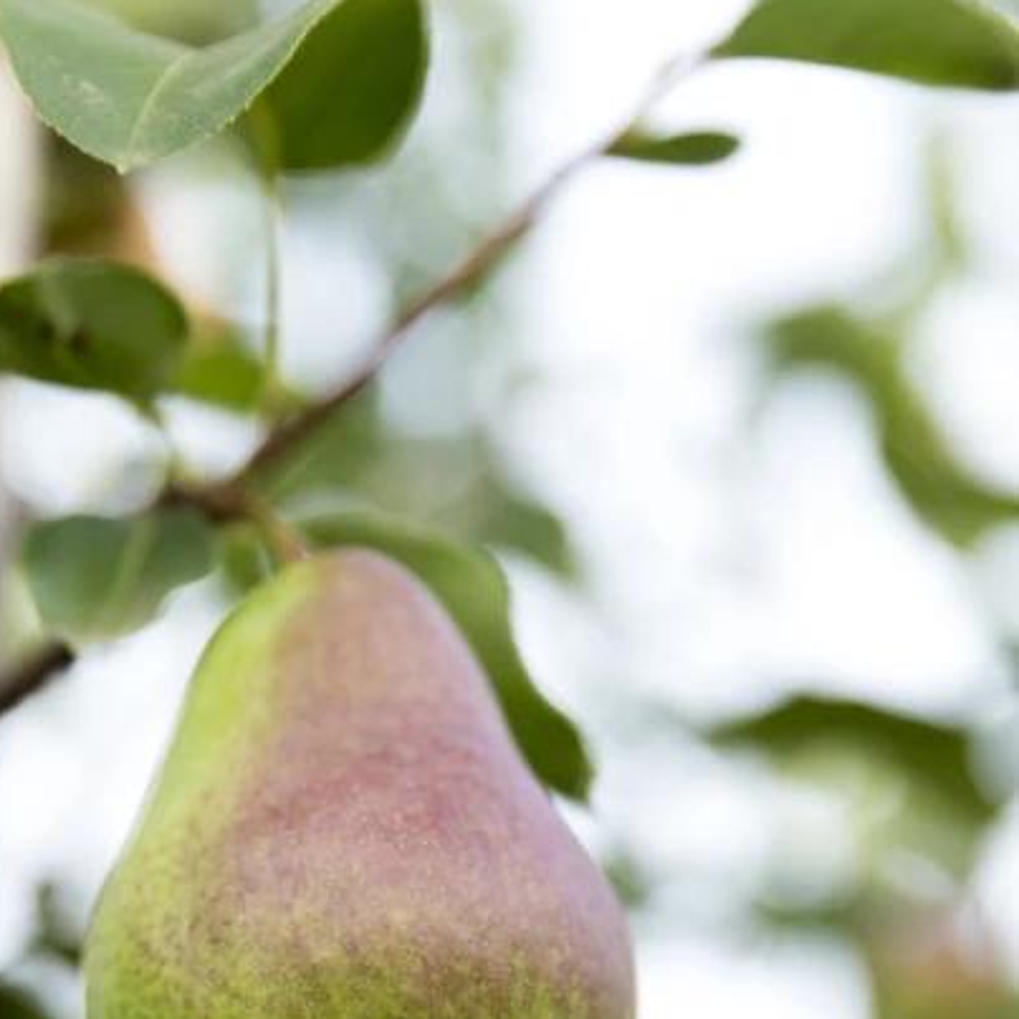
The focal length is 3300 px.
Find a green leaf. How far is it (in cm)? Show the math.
Position in the image: (201, 94)
Edge pixels: (13, 69), (423, 74)
Span in pixels = sqrt((423 - 13)^2 + (74 - 69)^2) = 410 px
Actual span: about 5.5 cm
Distance from the camera = focal length * actual span / span in pixels = 3300 * 5.5 / 410 = 44.3 cm
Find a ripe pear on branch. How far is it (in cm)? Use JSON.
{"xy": [352, 939], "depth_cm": 42.2}
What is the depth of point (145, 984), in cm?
43.9
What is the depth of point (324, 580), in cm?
49.7
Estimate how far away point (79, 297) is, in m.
0.477
